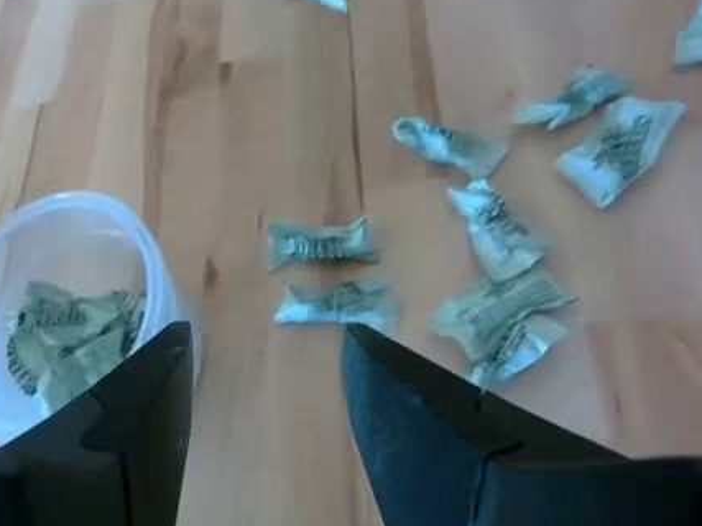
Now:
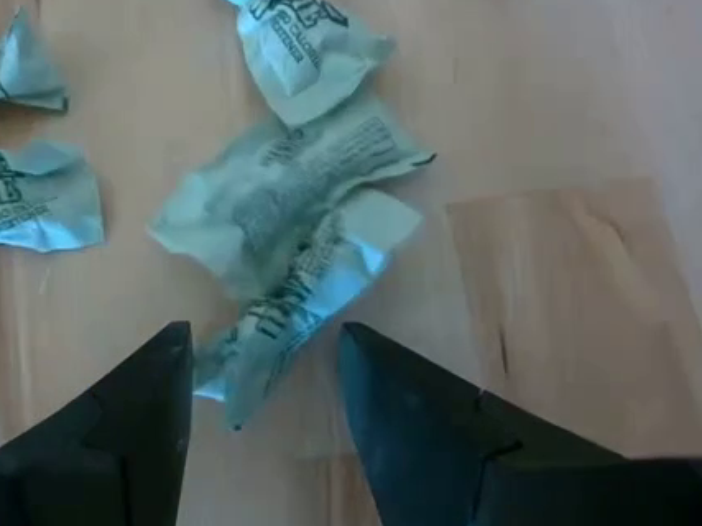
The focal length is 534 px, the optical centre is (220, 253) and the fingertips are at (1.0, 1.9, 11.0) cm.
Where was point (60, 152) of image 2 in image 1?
[378, 282]
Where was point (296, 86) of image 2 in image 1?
[500, 262]
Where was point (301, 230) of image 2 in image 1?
[503, 330]
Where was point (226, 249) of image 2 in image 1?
[467, 335]
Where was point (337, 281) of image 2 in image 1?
[523, 355]
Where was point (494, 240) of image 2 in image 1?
[611, 344]
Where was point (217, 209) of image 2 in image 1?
[462, 317]
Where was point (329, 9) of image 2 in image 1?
[518, 226]
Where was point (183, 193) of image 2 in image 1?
[444, 308]
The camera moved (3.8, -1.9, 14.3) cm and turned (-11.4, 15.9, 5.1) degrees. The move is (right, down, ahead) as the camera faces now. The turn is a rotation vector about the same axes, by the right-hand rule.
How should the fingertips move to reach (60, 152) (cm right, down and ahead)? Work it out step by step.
Match in image 1: (378, 282)
Lens distortion: small
Without the rotation = (378, 282) rotated by (11.4, -15.9, -5.1) degrees = (223, 168)
Shift in x = 223 - 60 = 163 px
Pixels from centre = 223 - 220 = 3 px
Depth = (focal length * move right - pixels from centre * move ahead) / shift = (534 * 3.8 - 3 * 14.3) / 163 = (2029.2 - 42.9) / 163 = 1986.3 / 163 = 12.2 cm
Right of the camera = (x - centre x) * depth / focal length = (60 - 220) * 12.2 / 534 = -3.7 cm
Down from the camera = (y - centre y) * depth / focal length = (152 - 253) * 12.2 / 534 = -2.3 cm
From the fingertips = (right, down, depth) - fingertips = (-3.7, -2.3, 12.2) - (1.0, 1.9, 11.0) = (-4.7, -4.2, 1.2) cm
Between the fingers? no
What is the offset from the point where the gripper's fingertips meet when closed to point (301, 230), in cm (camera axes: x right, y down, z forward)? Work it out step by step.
Match in image 1: (503, 330)
Lens distortion: small, but there's too little parallax to triangulate reliably
Estimated depth: about 10.5 cm
Right of the camera = (x - centre x) * depth / focal length = (301 - 220) * 10.5 / 534 = 1.6 cm
Down from the camera = (y - centre y) * depth / focal length = (230 - 253) * 10.5 / 534 = -0.5 cm
From the fingertips = (right, down, depth) - fingertips = (1.6, -0.5, 10.5) - (1.0, 1.9, 11.0) = (0.6, -2.4, -0.5) cm
Between the fingers? no
